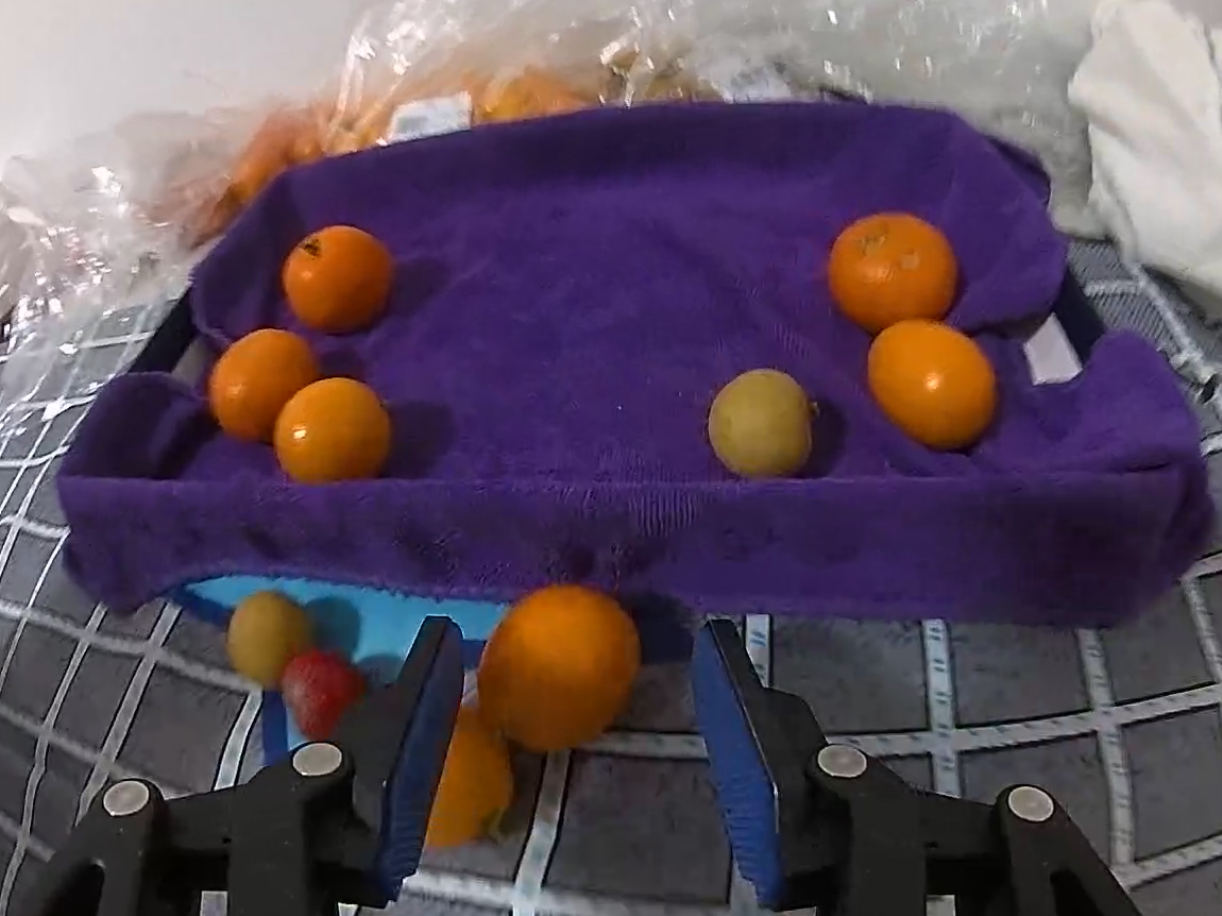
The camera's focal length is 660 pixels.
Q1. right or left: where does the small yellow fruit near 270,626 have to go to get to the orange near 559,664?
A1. right

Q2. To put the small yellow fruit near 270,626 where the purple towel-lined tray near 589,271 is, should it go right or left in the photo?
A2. right

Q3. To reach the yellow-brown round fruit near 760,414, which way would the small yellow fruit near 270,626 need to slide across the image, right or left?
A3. right

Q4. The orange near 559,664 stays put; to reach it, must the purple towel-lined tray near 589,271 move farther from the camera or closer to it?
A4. closer

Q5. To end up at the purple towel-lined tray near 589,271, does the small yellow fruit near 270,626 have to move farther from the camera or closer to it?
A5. farther

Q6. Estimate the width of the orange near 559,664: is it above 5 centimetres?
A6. nope

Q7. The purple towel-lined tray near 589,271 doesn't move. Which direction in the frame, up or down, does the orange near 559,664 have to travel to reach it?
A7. up

